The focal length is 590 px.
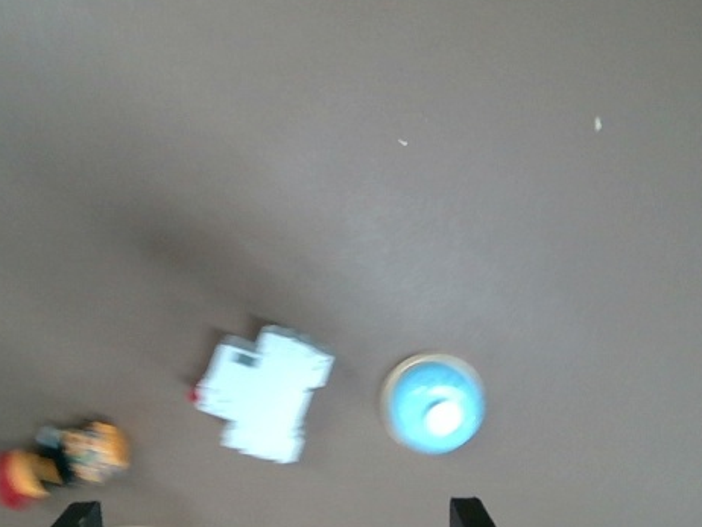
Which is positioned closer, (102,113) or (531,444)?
(102,113)

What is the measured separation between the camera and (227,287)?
0.384 meters

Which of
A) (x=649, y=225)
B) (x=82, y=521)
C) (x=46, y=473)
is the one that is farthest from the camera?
(x=649, y=225)

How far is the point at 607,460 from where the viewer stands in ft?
1.345

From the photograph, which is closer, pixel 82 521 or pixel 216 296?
pixel 82 521

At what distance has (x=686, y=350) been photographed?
0.409 m

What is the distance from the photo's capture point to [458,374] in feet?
1.220

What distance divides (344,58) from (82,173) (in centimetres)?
18.3

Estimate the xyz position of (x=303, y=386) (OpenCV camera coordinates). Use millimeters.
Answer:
(-30, 76, 357)

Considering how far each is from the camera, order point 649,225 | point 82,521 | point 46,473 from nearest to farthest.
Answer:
point 82,521
point 46,473
point 649,225

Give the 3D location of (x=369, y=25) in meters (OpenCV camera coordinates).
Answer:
(0.011, -0.150, 0.380)

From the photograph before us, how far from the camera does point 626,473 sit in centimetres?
41.2

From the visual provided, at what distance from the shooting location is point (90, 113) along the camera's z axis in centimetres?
37.1

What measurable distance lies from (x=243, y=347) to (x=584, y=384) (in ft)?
0.761

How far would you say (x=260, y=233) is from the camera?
0.383 m

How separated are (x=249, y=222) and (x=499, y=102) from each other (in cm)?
17.8

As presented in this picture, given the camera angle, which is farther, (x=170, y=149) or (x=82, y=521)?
(x=170, y=149)

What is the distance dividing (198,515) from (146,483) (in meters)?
0.042

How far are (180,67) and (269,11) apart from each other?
0.067 m

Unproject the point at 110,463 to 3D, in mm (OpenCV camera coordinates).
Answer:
(-154, 128, 360)

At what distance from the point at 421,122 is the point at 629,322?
0.194 m

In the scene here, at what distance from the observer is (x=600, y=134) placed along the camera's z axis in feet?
1.298

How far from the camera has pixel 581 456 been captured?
1.340 ft
